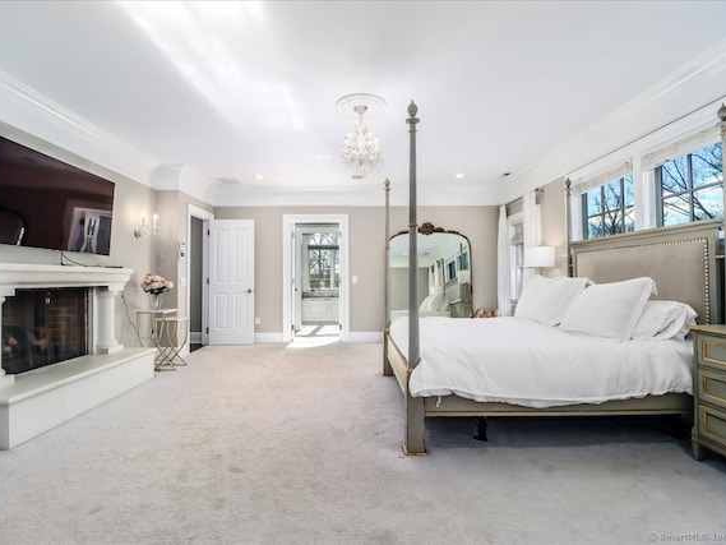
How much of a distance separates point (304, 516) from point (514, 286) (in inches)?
200

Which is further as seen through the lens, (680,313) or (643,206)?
(643,206)

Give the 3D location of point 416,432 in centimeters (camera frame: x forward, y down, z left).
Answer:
(229, 96, -32)

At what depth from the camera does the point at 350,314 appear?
20.8 feet

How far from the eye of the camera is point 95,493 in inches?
73.1

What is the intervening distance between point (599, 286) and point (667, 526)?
5.88 ft

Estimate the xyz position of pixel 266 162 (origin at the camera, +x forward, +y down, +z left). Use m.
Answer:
(4.81, -1.39, 1.24)

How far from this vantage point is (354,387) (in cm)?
368

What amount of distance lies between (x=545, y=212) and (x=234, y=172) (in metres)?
4.20

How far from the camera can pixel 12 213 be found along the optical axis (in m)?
2.76

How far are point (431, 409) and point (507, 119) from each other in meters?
2.74

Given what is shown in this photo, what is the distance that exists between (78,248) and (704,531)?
184 inches

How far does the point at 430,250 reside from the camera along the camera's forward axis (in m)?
6.51

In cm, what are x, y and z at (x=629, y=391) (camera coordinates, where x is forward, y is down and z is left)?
(233, 71, -160)

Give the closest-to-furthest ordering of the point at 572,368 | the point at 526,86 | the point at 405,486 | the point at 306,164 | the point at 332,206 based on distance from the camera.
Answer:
the point at 405,486
the point at 572,368
the point at 526,86
the point at 306,164
the point at 332,206

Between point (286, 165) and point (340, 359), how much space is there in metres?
2.62

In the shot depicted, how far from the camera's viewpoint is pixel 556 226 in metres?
4.66

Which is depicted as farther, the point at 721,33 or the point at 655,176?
the point at 655,176

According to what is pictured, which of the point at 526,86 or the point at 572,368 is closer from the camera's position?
the point at 572,368

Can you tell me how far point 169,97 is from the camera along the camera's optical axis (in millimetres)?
3020

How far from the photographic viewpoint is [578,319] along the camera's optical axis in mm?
2956

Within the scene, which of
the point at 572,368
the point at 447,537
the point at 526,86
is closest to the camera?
the point at 447,537

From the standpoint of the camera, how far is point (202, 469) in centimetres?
211
